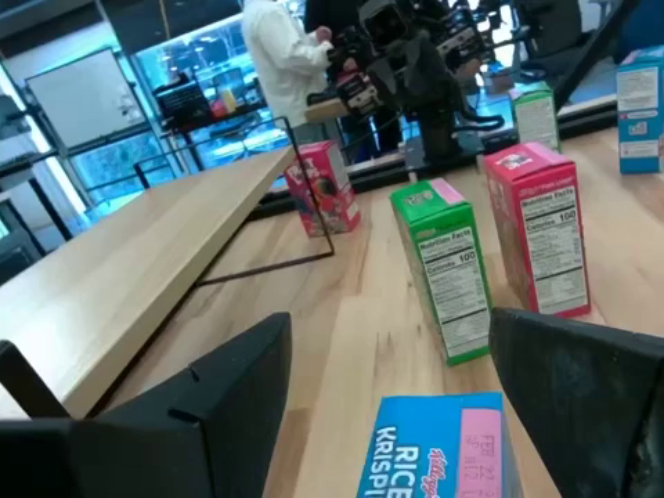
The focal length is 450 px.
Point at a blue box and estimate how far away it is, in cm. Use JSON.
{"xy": [645, 74], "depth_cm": 46.7}
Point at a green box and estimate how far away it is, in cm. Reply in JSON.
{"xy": [433, 212], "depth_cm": 29.7}
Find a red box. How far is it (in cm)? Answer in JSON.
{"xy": [531, 174], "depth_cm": 29.9}
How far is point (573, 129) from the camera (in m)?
0.697
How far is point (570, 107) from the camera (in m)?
0.738
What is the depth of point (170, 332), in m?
0.537
